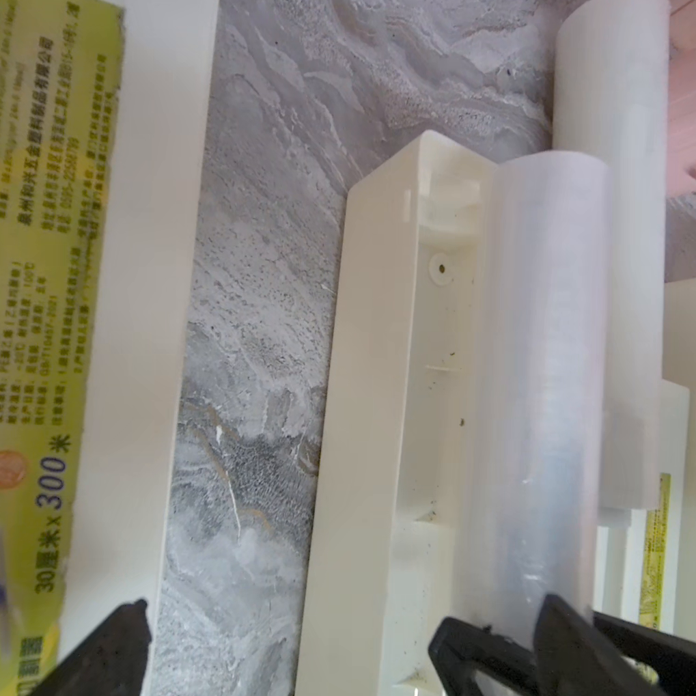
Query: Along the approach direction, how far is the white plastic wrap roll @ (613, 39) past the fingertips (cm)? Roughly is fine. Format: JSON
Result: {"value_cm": 28}
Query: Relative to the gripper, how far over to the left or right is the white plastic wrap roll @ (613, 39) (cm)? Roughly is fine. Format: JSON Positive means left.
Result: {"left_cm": -17}
